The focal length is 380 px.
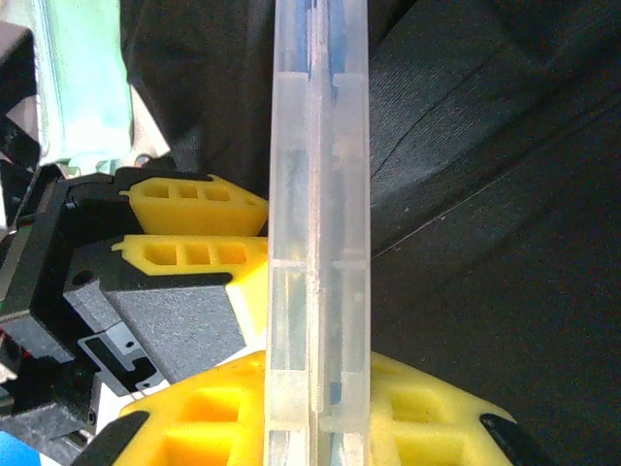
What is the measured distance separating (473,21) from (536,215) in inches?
2.69

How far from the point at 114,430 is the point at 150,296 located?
56 mm

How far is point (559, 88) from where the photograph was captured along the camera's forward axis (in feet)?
0.393

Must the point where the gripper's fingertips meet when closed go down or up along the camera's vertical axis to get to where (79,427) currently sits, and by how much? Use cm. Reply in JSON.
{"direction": "down", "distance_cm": 2.6}

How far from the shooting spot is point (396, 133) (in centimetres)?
14.8

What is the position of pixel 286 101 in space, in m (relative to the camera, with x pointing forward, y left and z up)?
(0.069, 0.004, 0.024)

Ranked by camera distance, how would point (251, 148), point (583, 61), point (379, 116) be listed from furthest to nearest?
1. point (251, 148)
2. point (379, 116)
3. point (583, 61)

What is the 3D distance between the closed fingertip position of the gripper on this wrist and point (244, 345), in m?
0.050

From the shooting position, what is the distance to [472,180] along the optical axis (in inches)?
5.64

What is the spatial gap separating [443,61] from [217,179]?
0.103 meters

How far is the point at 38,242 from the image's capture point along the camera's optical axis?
12.1 centimetres

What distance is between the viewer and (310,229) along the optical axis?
0.213 ft

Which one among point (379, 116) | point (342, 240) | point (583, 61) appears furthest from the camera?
point (379, 116)

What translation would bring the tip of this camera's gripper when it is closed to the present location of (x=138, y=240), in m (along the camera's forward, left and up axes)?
(0.033, 0.058, 0.031)

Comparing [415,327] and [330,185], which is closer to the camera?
[330,185]

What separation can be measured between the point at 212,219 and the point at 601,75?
141mm

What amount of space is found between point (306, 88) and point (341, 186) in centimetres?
2.0

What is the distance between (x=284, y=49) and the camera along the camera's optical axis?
7.1cm

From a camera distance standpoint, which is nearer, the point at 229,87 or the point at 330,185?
the point at 330,185

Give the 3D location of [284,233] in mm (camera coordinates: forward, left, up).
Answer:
(65, 4, 0)

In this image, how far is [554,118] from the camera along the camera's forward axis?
0.123 meters

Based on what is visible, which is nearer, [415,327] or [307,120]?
[307,120]

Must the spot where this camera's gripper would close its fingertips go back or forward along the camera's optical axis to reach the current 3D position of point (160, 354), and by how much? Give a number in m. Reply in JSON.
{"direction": "forward", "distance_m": 0.034}

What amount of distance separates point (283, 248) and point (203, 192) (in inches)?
4.15

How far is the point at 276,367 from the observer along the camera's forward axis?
0.202 ft

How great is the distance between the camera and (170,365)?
13.2 centimetres

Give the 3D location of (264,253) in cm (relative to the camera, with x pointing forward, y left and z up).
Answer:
(13.5, 1.5, -0.8)
